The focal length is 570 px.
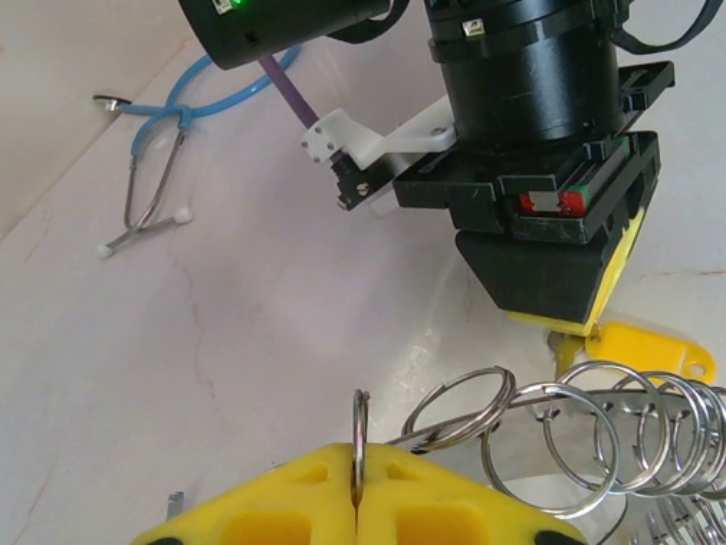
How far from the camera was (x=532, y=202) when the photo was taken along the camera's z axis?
17.4 centimetres

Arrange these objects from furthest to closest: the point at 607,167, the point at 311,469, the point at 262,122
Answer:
the point at 262,122 → the point at 607,167 → the point at 311,469

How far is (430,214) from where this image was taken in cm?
33.7

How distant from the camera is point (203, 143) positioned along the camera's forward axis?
1.653 ft

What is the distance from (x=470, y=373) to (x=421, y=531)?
0.191m

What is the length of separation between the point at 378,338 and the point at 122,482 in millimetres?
157

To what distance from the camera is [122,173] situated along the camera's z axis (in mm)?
529

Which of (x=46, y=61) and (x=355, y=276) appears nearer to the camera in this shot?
(x=355, y=276)

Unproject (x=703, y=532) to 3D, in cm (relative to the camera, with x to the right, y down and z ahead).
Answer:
(10.8, 8.3, 18.2)

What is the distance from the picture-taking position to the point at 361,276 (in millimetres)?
327

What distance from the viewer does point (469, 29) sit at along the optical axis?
0.171 metres

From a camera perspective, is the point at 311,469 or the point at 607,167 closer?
the point at 311,469

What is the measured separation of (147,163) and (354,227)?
0.868 ft

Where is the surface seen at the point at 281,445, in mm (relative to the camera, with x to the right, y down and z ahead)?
(-40, 84, 277)

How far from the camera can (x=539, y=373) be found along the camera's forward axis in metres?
0.249

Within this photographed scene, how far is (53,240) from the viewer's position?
0.498m

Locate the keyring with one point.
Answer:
(360,427)

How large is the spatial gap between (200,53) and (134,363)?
0.425m
